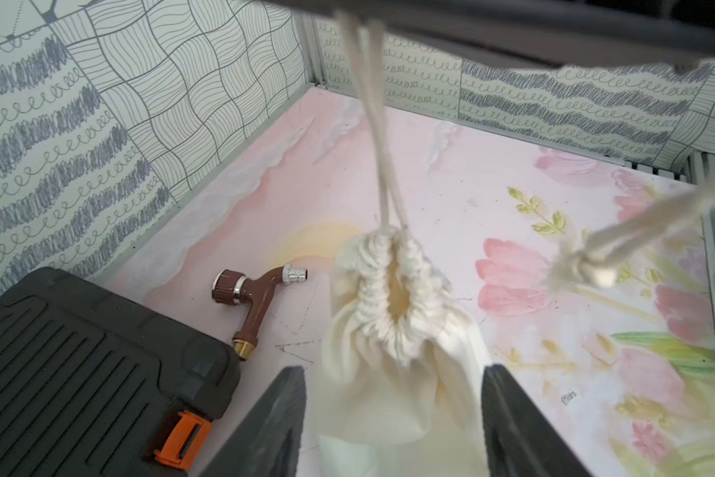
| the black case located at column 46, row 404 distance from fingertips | 38 centimetres |
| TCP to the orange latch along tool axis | 12 centimetres |
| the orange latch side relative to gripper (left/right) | Left |
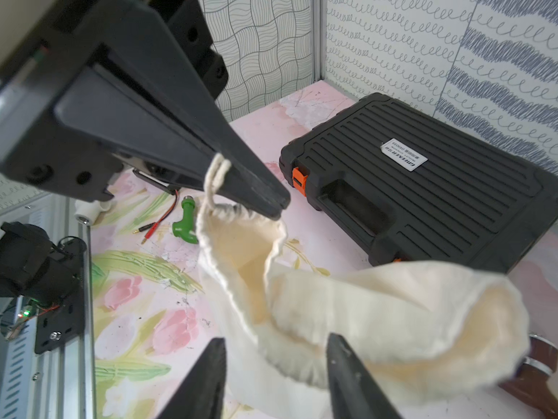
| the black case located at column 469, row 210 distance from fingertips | 37 centimetres |
